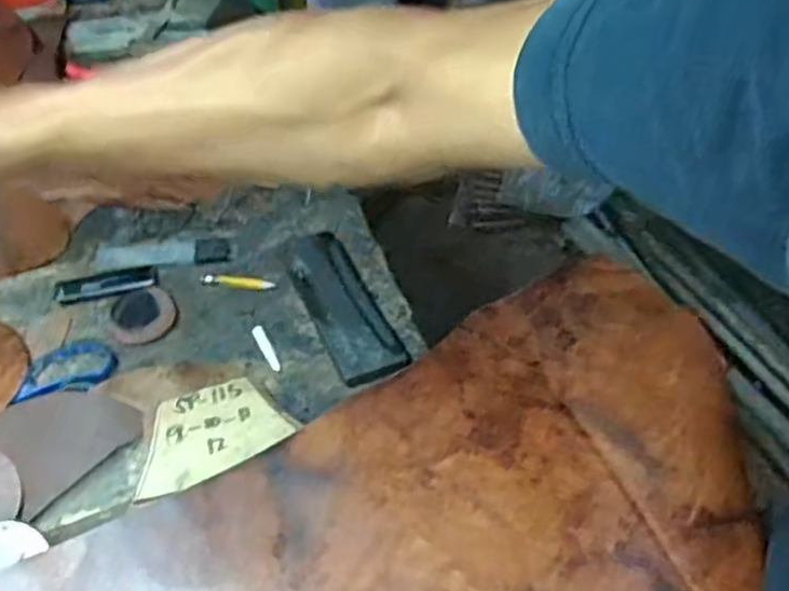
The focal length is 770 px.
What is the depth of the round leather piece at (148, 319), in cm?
62.7
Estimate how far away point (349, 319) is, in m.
0.617
